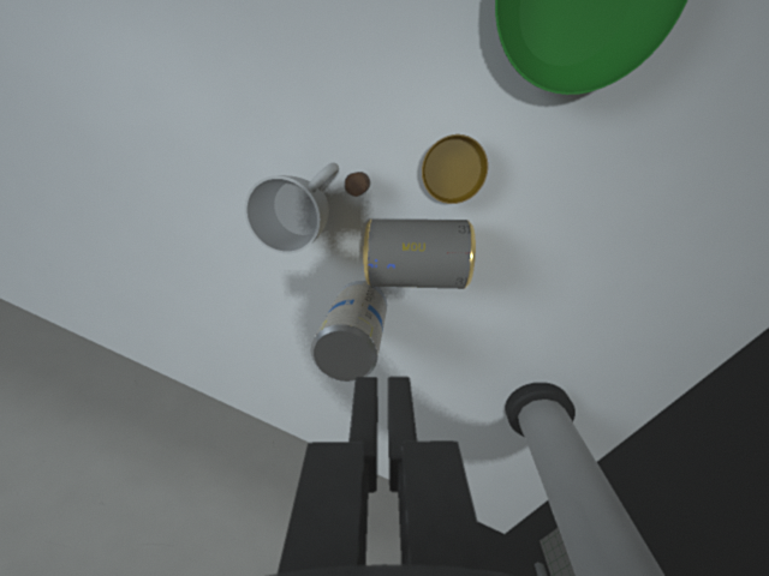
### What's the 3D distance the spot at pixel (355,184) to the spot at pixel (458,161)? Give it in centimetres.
11.2

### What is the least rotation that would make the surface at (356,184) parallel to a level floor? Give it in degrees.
0

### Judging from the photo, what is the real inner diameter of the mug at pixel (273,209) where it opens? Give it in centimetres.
7.2

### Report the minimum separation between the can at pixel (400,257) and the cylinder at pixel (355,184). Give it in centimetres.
2.7

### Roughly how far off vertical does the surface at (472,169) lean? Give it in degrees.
90

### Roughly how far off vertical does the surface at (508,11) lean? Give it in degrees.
50

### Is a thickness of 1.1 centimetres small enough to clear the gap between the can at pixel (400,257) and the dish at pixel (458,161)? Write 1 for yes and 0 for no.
1

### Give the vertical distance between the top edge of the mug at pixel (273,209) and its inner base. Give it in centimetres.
5.4

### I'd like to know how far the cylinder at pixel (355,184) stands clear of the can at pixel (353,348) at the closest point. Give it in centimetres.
10.6

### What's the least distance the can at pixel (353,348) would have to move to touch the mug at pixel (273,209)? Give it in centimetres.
6.8

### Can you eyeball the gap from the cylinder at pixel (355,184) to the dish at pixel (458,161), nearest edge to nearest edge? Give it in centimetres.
5.7

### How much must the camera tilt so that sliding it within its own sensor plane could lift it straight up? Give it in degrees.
67

